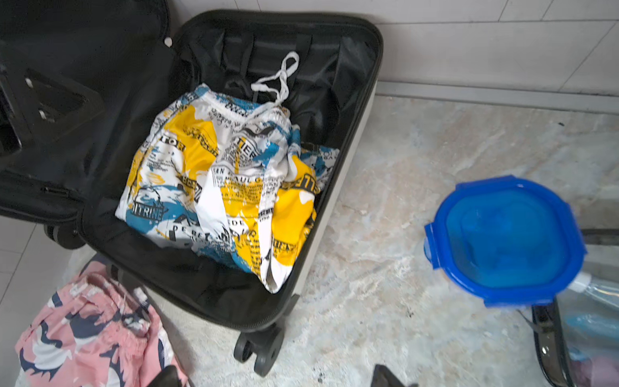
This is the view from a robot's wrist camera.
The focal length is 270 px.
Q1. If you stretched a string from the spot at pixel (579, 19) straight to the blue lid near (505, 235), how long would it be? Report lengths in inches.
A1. 10.1 in

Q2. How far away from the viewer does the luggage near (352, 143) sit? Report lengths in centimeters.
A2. 32.1 cm

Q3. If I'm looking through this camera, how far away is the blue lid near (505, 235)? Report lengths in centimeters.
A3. 22.0 cm

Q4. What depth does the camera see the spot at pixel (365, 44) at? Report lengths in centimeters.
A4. 36.1 cm

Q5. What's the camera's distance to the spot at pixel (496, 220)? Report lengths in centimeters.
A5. 22.3 cm

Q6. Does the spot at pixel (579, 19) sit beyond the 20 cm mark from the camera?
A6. yes

